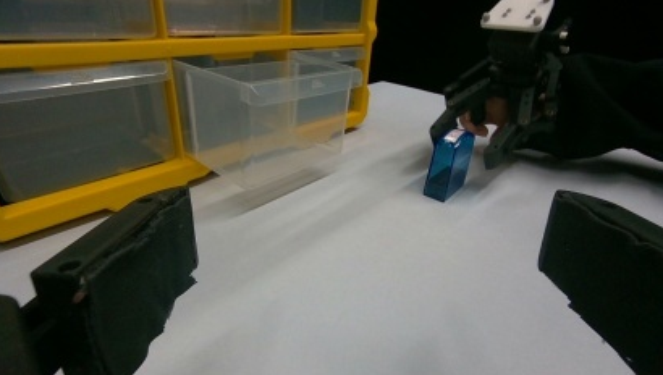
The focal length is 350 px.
the point at (505, 162) observed depth:
0.403 m.
the point at (109, 131) z distance from camera:
0.251 m.
estimated depth of the point at (320, 343):
0.176 m.
the point at (495, 154) depth value:
0.298 m.
camera range to the point at (50, 52):
0.208 m.
the point at (219, 194) observed depth:
0.298 m.
